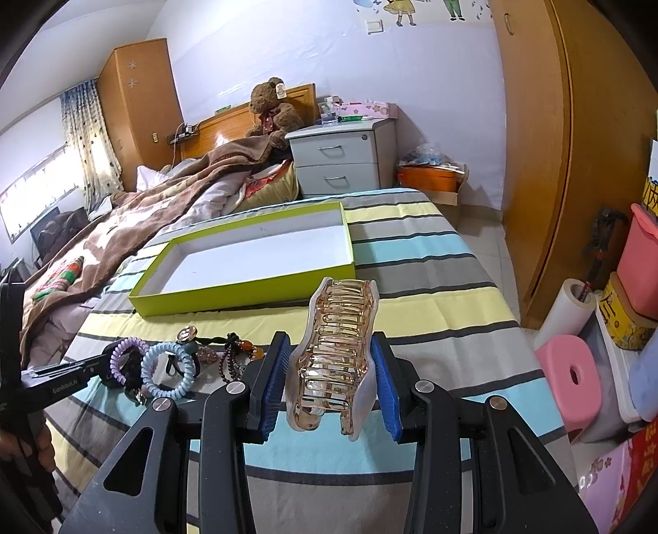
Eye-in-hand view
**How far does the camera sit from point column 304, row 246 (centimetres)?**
32.1

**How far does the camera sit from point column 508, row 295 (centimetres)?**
79.0

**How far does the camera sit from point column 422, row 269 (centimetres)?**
24.9

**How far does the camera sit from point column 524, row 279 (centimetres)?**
68.5

